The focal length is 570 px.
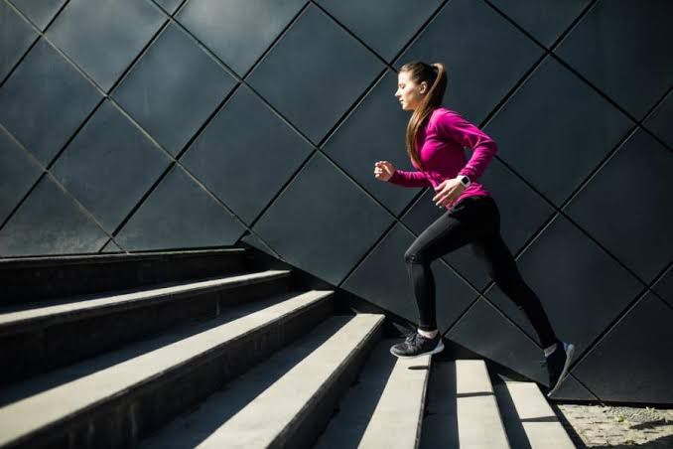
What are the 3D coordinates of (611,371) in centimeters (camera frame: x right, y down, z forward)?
(218, 116, 449)

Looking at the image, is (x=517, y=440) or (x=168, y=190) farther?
(x=168, y=190)

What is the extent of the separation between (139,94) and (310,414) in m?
4.04

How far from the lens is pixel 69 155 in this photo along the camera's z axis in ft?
17.7

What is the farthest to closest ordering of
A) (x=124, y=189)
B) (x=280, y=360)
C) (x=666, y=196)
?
1. (x=124, y=189)
2. (x=666, y=196)
3. (x=280, y=360)

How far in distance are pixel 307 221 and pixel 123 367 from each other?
3.09 metres

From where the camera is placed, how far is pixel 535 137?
4.67 meters

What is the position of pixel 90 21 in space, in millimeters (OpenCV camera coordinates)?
(-2359, -1949, 5461)

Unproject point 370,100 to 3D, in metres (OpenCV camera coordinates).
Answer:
(0.30, -1.08, 4.95)

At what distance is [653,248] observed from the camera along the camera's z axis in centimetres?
448

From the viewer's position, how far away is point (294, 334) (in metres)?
3.70

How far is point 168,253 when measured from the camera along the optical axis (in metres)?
3.77

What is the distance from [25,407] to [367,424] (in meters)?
1.50

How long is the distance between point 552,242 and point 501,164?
29.7 inches

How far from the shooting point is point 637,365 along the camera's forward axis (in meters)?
4.45

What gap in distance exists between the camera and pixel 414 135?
3211mm

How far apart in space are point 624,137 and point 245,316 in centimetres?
331

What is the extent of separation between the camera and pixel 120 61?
5.39 m

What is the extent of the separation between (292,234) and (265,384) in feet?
8.45

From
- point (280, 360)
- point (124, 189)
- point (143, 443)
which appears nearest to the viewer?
point (143, 443)

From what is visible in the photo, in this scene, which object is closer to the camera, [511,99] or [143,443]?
[143,443]

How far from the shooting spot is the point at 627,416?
423cm

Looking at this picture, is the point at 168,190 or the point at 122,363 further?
the point at 168,190
